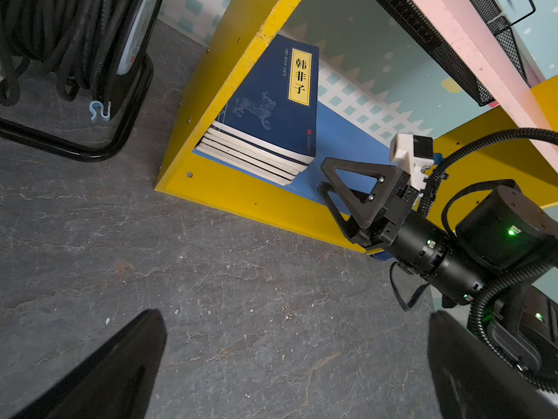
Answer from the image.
Question: In which direction and by how much should the end effector translate sideways to align with the yellow label near (301,57)? Report lengths in cm. Use signs: + is right.
Answer: 1.3

Question: In which direction and by how much should the end effector translate sideways to align with the navy book? Report lengths in cm. Count right as positive.
Answer: -2.9

Question: Going 40 centimeters along the direction the fingers point: short of the navy book still?
Answer: nope

Question: Looking through the gripper camera, what's the vertical distance between the gripper's aim line and the yellow label near (301,57)? Report lengths in cm. Positive means up.
Answer: 5.2

